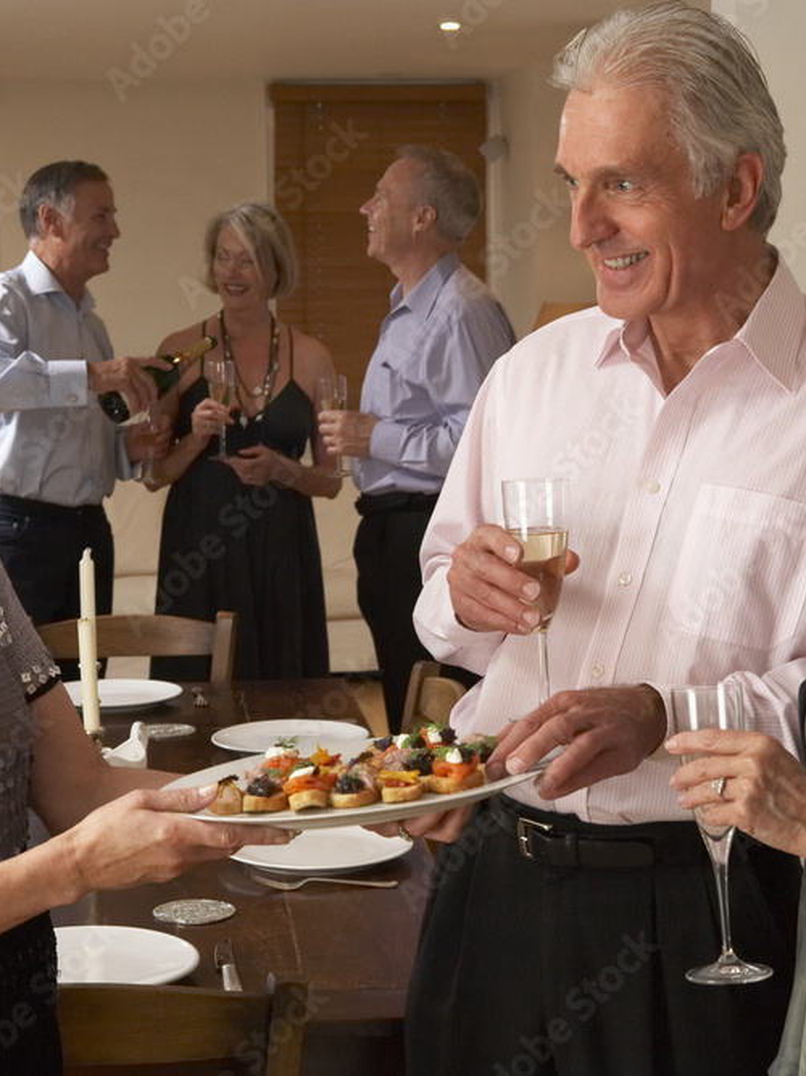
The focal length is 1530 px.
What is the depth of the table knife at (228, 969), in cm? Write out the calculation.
Opposite edges: (221, 941), (235, 992)
Actual size parallel to the image plane ≈ 5.5 cm
Size in pixels = √((235 − 221)² + (992 − 941)²) = 53 px
Depth = focal length × actual size / size in pixels = 1530 × 5.5 / 53 = 158.8 cm
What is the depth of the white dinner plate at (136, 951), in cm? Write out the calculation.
Opposite edges: (56, 954), (199, 956)
Actual size parallel to the image plane ≈ 15.6 cm
Size in pixels = √((199 − 56)² + (956 − 954)²) = 143 px
Depth = focal length × actual size / size in pixels = 1530 × 15.6 / 143 = 166.9 cm
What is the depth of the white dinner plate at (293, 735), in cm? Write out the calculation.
Opposite edges: (211, 736), (369, 736)
Actual size parallel to the image plane ≈ 26.8 cm
Size in pixels = 369 − 211 = 158 px
Depth = focal length × actual size / size in pixels = 1530 × 26.8 / 158 = 259.5 cm
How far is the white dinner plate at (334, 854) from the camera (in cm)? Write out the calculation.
Opposite edges: (234, 859), (412, 844)
Actual size parallel to the image plane ≈ 22.9 cm
Size in pixels = √((412 − 234)² + (859 − 844)²) = 179 px
Depth = focal length × actual size / size in pixels = 1530 × 22.9 / 179 = 195.7 cm
